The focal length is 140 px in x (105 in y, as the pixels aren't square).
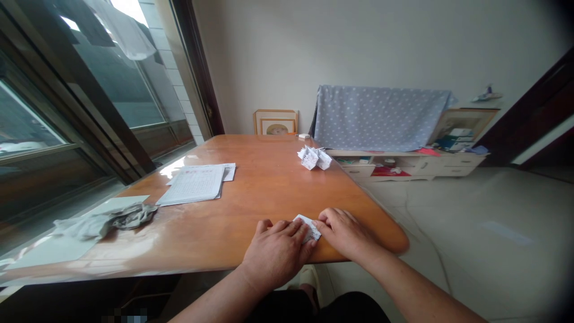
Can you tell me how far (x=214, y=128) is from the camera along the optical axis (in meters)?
1.380

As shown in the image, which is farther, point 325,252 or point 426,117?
point 426,117

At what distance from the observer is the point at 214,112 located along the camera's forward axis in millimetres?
1323

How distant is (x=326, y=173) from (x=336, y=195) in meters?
0.186

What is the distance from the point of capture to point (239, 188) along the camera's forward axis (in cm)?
48.5

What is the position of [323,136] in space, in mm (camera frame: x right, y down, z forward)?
(367, -408, 1508)

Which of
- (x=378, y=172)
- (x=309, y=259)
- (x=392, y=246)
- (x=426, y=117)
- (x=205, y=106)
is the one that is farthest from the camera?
(x=378, y=172)

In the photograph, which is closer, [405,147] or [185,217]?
[185,217]

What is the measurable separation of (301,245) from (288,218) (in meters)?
0.105

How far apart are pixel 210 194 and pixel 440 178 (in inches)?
114.81

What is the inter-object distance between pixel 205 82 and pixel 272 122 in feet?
2.485

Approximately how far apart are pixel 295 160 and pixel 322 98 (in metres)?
0.981

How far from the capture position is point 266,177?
562 millimetres

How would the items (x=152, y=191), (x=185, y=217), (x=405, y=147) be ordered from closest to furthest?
(x=185, y=217) → (x=152, y=191) → (x=405, y=147)

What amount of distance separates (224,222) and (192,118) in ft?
4.980

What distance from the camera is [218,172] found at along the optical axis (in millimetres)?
564

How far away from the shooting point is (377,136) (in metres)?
1.629

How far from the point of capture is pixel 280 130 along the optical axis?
164.5cm

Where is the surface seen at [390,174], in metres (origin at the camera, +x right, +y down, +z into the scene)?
(1.365, 0.156, 1.916)

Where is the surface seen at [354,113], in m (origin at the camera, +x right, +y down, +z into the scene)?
(0.658, -0.685, 1.425)

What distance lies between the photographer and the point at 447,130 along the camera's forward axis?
1898 millimetres

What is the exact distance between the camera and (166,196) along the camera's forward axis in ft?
1.459

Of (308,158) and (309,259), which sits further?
(308,158)
